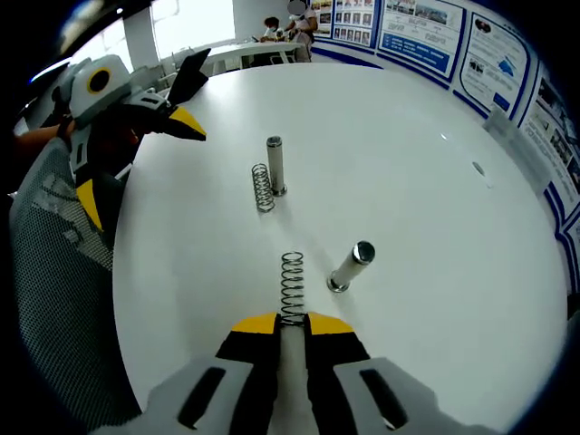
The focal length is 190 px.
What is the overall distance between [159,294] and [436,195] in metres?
0.31

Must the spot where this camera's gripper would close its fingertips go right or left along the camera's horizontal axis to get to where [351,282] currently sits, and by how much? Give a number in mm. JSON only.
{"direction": "right", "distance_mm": 40}

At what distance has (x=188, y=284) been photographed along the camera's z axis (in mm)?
132

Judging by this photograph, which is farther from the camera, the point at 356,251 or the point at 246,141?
the point at 246,141

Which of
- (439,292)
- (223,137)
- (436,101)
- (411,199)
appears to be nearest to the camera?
(439,292)

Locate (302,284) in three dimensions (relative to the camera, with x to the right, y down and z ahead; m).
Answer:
(0.006, 0.044, 0.135)

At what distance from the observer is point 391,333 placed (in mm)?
113

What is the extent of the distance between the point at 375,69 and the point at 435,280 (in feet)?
3.02

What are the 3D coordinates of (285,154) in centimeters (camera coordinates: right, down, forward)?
(-1.0, -8.0, 21.1)

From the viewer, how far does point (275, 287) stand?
13.4 cm

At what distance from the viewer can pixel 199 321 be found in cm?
11.7

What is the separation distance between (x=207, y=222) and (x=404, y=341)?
0.638ft

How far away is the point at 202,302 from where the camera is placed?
12.5 cm

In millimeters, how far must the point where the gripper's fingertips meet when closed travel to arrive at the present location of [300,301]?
8

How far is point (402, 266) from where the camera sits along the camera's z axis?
0.464 feet

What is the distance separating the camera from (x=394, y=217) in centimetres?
16.8

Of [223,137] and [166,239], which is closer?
[166,239]

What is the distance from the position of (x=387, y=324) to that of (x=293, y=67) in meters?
0.70

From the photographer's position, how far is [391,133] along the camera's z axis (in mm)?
253

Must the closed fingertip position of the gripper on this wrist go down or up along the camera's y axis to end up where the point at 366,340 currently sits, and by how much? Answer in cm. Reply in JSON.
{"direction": "down", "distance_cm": 2.2}

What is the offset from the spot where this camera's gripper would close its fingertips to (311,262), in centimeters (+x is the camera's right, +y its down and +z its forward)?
(1.0, -3.2, 1.9)

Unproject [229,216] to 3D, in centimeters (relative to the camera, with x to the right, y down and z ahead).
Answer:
(-5.7, -0.7, 16.6)

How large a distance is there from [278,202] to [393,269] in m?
0.12

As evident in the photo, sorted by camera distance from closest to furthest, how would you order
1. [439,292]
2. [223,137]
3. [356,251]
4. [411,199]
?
[356,251]
[439,292]
[411,199]
[223,137]

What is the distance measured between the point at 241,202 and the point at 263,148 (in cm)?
8.5

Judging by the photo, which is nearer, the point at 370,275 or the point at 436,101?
the point at 370,275

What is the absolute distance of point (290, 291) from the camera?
132 millimetres
